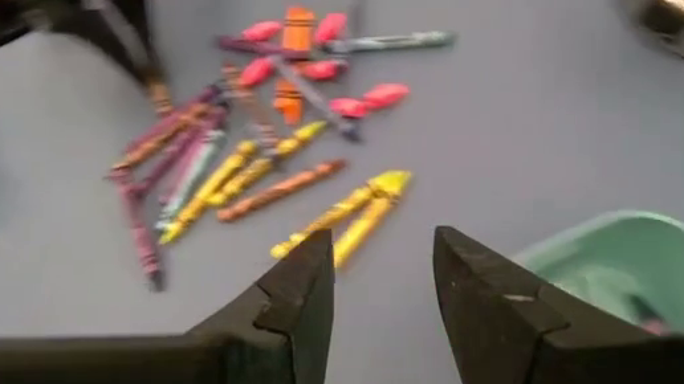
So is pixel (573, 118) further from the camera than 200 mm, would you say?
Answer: Yes.
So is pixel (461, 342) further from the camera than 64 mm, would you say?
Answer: Yes.
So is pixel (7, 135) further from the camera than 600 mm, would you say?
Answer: No.
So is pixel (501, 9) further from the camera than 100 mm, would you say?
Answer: Yes.
